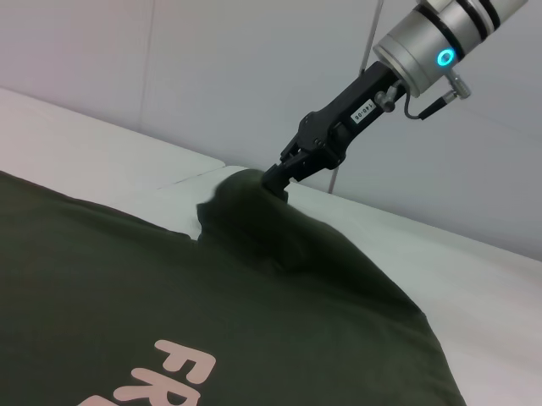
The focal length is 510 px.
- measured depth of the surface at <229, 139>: 90.6 cm.
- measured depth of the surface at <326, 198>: 82.0 cm.
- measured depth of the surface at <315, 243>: 51.0 cm.
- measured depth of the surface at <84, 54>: 97.3 cm.
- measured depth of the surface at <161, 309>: 41.7 cm.
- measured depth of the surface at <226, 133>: 90.5 cm.
